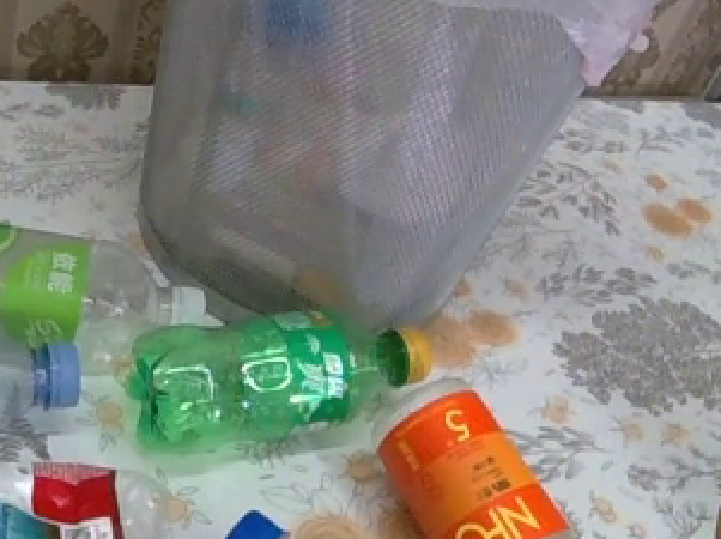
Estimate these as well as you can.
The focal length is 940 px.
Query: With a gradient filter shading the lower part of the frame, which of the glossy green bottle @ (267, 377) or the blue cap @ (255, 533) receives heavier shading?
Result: the blue cap
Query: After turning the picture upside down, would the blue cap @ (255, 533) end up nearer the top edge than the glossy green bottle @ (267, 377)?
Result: yes
